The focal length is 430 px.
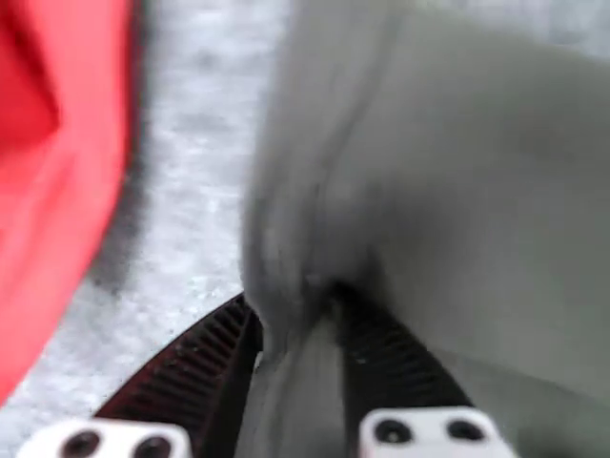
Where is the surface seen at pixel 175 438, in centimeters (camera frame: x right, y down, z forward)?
(-1.9, 3.5, 7.2)

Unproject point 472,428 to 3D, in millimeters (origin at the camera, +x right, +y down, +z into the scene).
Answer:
(31, 36, 76)

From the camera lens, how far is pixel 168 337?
0.400 feet

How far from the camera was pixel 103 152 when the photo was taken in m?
0.093

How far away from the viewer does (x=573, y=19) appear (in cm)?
7.9

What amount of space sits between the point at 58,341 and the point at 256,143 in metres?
0.085

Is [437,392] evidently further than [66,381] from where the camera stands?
No

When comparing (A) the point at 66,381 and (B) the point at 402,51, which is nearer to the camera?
(B) the point at 402,51

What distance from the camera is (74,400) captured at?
0.138 metres

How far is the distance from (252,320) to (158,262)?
0.091 ft

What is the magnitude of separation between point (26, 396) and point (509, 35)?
165 millimetres

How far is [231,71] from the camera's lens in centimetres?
8.4

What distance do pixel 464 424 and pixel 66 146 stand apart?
0.096 meters

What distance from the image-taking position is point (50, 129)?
0.093 meters

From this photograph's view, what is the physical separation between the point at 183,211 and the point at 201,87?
2.9 cm

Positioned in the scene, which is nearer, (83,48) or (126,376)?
(83,48)

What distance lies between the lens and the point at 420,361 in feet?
0.311

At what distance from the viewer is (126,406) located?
0.081 meters

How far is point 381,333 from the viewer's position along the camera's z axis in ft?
0.339

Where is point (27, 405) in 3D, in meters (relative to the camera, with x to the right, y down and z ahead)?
(-0.087, 0.059, 0.141)

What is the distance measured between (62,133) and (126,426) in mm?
60
